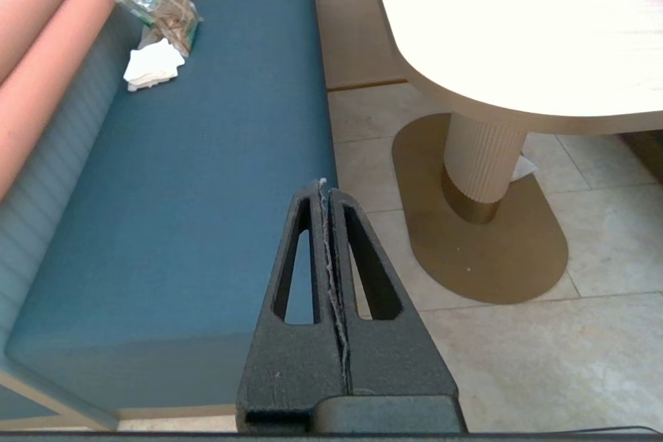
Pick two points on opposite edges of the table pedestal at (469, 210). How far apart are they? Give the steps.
True size ≈ 41.3 cm
Edges: (409, 233), (538, 185)
Size in pixels = sqrt((538 - 409)^2 + (233 - 185)^2) = 138 px
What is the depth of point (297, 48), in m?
1.062
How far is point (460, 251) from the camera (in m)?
1.131
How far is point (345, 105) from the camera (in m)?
1.600
